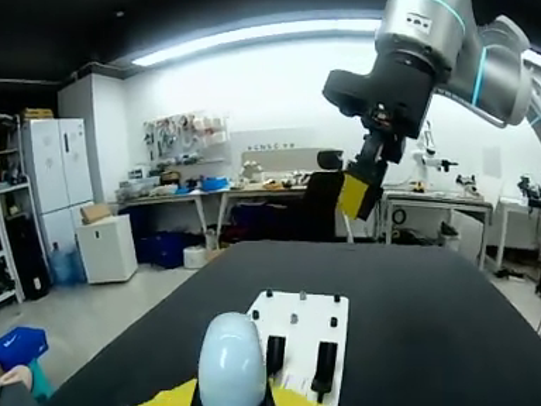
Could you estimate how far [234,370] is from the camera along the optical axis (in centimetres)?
8.6

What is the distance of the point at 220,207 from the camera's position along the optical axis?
119.03 inches

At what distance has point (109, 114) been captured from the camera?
11.272 feet

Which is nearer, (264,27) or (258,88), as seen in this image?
(264,27)

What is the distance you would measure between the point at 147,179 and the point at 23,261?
69.63 inches

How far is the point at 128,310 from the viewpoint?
198.0cm

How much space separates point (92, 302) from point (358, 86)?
2629mm

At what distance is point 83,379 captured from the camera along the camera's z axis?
0.911ft

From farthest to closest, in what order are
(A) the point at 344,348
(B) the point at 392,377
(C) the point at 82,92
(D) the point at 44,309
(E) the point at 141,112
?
(E) the point at 141,112 > (C) the point at 82,92 > (D) the point at 44,309 > (A) the point at 344,348 > (B) the point at 392,377

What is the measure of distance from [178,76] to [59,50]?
157.9cm

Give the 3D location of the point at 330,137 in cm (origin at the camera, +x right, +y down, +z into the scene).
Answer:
(65.1, -72.9, 316.0)

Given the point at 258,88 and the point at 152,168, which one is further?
the point at 152,168

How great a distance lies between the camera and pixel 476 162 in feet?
8.795

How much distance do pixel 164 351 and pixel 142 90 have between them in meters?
4.080

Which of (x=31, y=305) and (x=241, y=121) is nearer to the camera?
(x=31, y=305)

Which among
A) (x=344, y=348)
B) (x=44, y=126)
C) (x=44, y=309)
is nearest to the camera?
(x=344, y=348)

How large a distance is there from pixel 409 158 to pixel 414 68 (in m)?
2.956

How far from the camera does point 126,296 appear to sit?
7.352 feet

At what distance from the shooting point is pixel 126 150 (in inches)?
148.58

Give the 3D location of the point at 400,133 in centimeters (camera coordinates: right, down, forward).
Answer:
(13.4, -7.8, 28.4)

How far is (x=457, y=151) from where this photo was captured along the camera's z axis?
2742 mm

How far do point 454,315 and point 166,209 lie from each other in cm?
355.2

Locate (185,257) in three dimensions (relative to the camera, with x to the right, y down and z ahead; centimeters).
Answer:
(-85.2, 53.1, 285.8)
